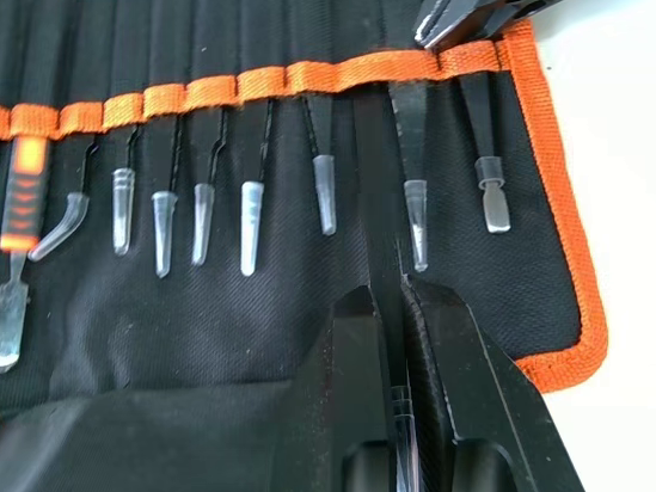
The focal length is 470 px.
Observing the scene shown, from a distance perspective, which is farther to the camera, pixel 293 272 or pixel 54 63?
pixel 54 63

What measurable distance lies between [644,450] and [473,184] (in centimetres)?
7.5

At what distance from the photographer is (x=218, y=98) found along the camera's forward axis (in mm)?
144

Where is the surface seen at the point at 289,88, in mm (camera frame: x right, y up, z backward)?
(-11, 48, -142)

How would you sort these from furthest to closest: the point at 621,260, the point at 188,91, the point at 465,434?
the point at 188,91, the point at 621,260, the point at 465,434

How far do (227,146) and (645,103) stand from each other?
0.392 ft

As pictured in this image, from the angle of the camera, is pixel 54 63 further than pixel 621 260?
Yes

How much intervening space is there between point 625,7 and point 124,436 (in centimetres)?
18.2

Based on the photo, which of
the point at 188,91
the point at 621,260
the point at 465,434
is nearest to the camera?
the point at 465,434

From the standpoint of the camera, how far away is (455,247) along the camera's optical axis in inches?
4.71

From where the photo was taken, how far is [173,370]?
4.74 inches

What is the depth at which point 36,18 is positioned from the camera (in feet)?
0.542

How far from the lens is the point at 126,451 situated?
112 mm

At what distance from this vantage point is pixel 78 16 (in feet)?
0.558

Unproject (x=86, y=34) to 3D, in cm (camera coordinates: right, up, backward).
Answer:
(-8.5, 7.5, -16.7)

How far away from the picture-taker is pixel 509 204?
12.2 cm

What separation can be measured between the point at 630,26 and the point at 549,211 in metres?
0.064

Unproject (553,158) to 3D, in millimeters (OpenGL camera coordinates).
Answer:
(61, 24, -124)

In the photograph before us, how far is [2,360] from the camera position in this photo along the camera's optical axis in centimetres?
12.6

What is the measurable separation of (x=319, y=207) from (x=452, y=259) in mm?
38

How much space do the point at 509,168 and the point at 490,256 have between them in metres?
0.026

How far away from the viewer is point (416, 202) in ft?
0.401
